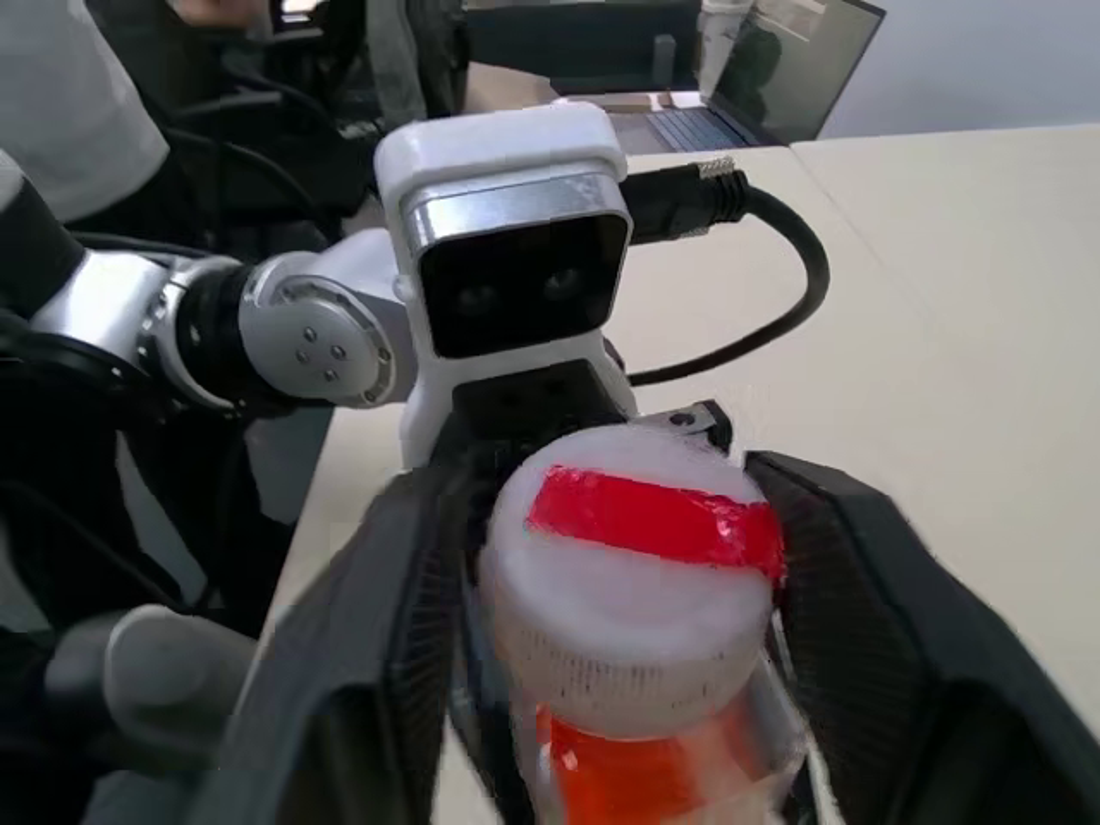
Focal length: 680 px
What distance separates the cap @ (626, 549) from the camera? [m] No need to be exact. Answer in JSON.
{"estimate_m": 0.08}
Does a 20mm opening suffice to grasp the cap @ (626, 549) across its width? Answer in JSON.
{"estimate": false}
